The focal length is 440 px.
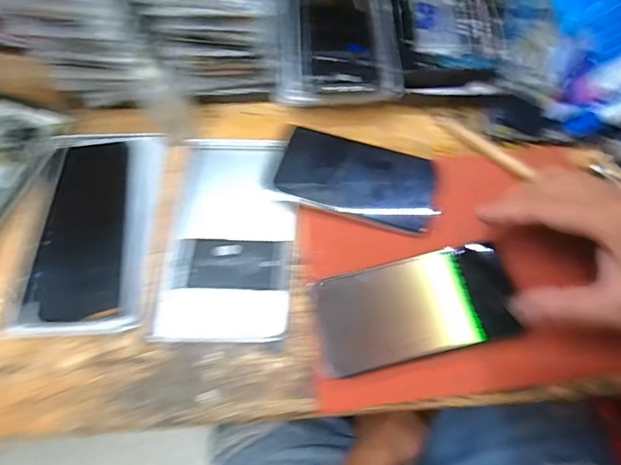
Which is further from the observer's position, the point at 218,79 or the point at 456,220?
the point at 218,79

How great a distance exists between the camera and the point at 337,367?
33.5cm

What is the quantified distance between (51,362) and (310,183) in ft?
0.795

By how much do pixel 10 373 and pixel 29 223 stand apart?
121mm

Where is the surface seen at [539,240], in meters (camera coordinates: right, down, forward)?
(0.178, 0.006, 0.333)

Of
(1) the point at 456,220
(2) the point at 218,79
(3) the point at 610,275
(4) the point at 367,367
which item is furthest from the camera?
(2) the point at 218,79

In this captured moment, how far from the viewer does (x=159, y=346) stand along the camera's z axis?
0.356m

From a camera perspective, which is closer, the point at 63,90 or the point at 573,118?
the point at 573,118

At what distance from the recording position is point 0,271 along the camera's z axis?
383 mm

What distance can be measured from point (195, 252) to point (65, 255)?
108 millimetres

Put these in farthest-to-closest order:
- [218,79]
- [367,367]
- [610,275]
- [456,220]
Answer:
[218,79] → [456,220] → [367,367] → [610,275]

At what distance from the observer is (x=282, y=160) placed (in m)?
0.396

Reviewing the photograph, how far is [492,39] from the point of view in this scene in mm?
395

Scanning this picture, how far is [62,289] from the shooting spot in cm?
37.8

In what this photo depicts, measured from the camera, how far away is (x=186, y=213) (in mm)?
402

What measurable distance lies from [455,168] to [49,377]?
0.366m

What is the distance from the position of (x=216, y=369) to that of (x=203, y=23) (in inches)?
10.97

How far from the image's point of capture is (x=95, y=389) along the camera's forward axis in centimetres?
35.0

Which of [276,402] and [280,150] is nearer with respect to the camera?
[276,402]

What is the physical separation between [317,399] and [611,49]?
1.294 ft

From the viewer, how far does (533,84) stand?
0.424m

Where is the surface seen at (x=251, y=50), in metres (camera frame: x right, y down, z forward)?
(-0.051, -0.161, 0.393)

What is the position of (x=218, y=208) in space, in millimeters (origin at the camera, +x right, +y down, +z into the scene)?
(-80, -22, 402)
